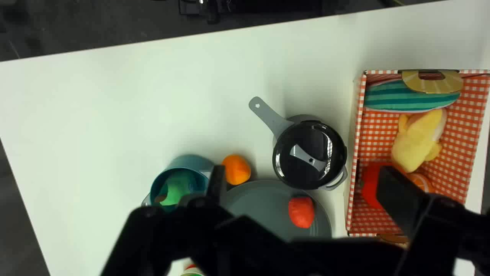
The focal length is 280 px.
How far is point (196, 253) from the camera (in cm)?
11.6
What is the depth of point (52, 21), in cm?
128.7
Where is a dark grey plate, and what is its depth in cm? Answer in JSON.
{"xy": [257, 199], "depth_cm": 56.0}
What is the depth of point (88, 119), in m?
0.533
